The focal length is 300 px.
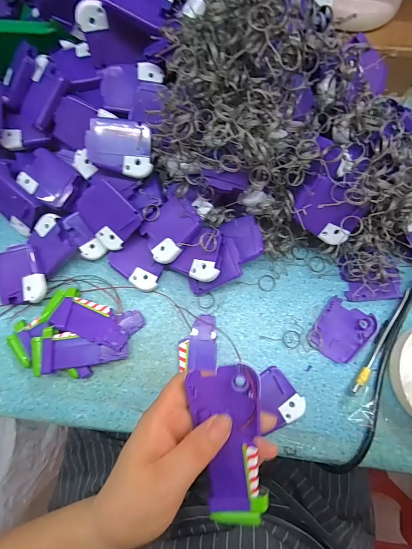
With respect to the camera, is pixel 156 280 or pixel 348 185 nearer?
pixel 348 185

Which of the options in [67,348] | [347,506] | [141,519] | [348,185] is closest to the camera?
[141,519]

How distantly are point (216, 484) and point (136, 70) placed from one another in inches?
15.08

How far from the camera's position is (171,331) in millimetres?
313

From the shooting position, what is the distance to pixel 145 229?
313 millimetres

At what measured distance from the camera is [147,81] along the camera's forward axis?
12.01 inches

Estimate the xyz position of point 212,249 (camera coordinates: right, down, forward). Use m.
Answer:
(0.007, -0.024, 0.289)

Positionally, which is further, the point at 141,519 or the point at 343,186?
the point at 343,186

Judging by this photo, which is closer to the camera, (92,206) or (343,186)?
(343,186)

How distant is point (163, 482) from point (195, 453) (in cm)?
2.6

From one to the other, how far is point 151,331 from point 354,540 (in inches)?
14.37

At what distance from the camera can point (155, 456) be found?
199 millimetres

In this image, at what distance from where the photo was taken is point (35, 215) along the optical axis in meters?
0.31

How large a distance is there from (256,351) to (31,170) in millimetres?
301

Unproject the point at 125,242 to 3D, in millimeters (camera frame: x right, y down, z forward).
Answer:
(-85, -33, 313)

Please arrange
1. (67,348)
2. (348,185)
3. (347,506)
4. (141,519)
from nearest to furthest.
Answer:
1. (141,519)
2. (348,185)
3. (67,348)
4. (347,506)

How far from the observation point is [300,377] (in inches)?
11.89

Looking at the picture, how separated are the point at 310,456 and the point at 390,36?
44.7 centimetres

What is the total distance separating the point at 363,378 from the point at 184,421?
17.8 centimetres

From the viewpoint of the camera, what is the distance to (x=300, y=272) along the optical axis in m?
0.33

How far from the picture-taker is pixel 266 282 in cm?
32.6

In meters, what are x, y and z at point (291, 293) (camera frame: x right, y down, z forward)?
(0.092, 0.021, 0.323)

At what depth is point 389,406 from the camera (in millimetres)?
291
